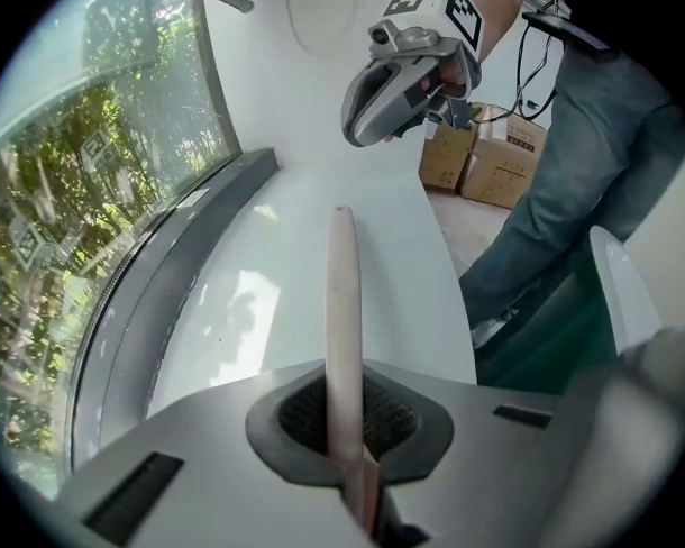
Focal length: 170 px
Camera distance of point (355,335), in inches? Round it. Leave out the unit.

4

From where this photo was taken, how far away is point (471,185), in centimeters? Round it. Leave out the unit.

103

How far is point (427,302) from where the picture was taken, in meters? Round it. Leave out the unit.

0.14

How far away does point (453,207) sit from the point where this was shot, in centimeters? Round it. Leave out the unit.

105

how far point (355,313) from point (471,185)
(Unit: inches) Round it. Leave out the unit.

60

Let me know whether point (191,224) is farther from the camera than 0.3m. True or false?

false

